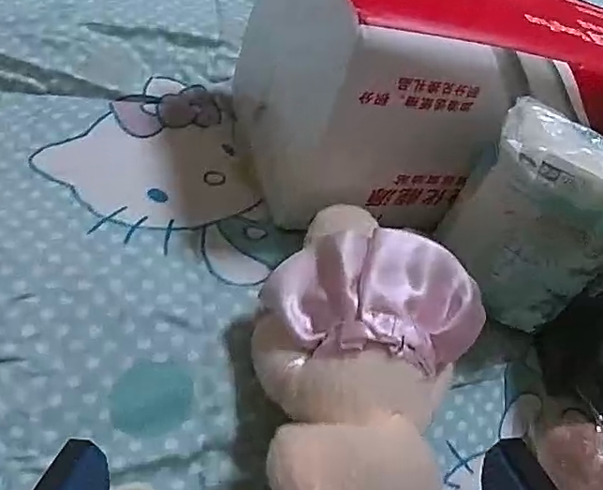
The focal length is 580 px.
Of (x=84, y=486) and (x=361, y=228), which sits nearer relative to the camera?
(x=84, y=486)

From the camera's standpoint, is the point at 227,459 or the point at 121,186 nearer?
the point at 227,459

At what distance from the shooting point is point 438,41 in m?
0.148

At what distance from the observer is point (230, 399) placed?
15.5 cm

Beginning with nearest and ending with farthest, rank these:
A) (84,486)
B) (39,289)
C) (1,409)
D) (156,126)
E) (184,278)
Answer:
(84,486)
(1,409)
(39,289)
(184,278)
(156,126)

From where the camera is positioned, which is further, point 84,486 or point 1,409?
point 1,409

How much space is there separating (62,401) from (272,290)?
63 millimetres

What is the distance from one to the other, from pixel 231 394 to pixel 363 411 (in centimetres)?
4.1

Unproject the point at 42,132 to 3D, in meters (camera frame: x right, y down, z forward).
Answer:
(-0.089, -0.040, 0.183)

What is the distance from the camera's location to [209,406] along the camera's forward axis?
5.97 inches

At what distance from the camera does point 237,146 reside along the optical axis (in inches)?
8.38

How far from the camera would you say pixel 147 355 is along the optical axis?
15.1 centimetres

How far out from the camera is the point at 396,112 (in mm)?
160

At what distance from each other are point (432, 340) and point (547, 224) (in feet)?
0.173

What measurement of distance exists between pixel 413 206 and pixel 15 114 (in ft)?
0.479

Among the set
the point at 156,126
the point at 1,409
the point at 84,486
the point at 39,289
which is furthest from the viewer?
the point at 156,126

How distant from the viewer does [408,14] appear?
148 millimetres

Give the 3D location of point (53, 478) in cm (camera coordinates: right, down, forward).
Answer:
(-4.6, 4.3, 9.3)

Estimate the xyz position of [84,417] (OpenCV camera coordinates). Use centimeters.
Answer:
(-5.6, 4.4, 13.6)

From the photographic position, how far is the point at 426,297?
154mm

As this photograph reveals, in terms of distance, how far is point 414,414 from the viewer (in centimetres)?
14.0

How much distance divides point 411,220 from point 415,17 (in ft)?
0.265

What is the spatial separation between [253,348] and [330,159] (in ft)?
0.196
